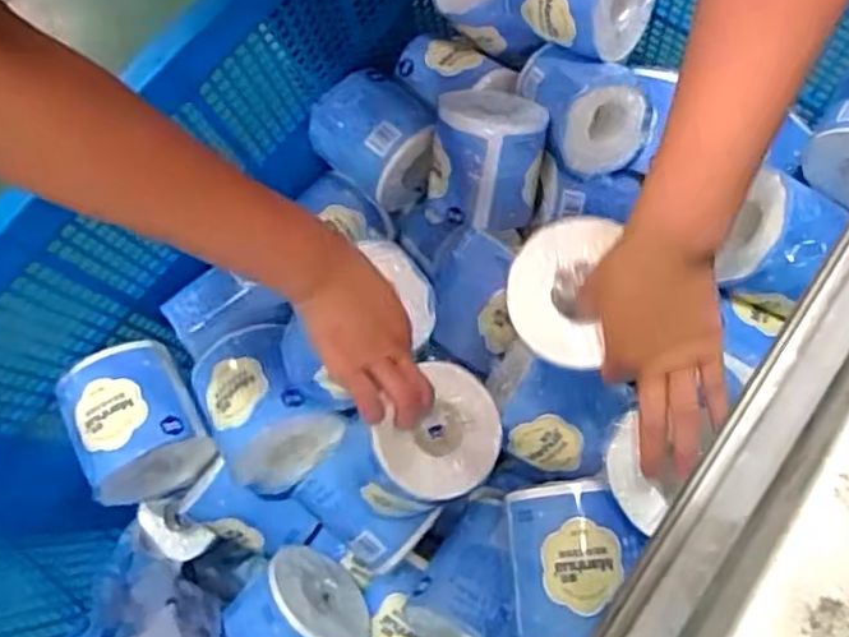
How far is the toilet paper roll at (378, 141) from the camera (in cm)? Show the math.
Edges: (312, 106), (423, 194)
Physical size ~ 14.8 cm
Apparent size = sqrt((423 - 312)**2 + (194 - 106)**2) = 142 px
Focal length ~ 770 px
Distance from the camera = focal length * physical size / apparent size = 770 * 14.8 / 142 = 80.3 cm
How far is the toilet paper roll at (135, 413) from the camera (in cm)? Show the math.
Edges: (107, 348), (163, 496)
Physical size ~ 14.2 cm
Apparent size = sqrt((163 - 107)**2 + (496 - 348)**2) = 158 px
Distance from the camera = focal length * physical size / apparent size = 770 * 14.2 / 158 = 69.2 cm
